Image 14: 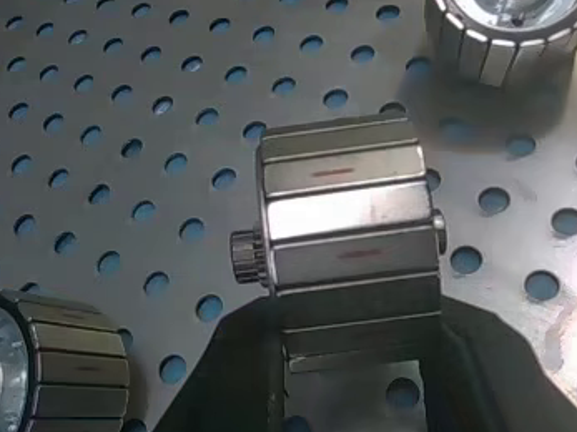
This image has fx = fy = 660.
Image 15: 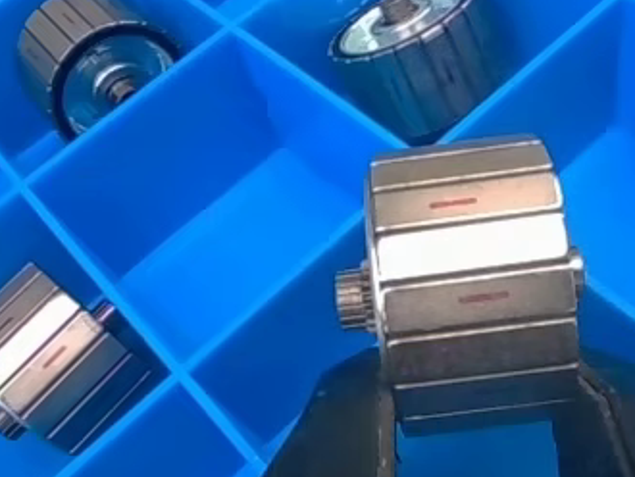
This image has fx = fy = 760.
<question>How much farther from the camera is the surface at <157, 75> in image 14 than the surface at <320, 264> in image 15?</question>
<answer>6.2 centimetres</answer>
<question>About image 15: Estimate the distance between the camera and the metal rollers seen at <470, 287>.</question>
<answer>8.1 centimetres</answer>
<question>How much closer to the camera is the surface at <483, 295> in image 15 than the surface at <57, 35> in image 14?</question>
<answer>12.4 centimetres</answer>
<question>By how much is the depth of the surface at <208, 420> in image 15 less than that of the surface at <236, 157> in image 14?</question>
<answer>3.9 centimetres</answer>
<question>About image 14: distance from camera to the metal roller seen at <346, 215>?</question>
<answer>8.5 centimetres</answer>
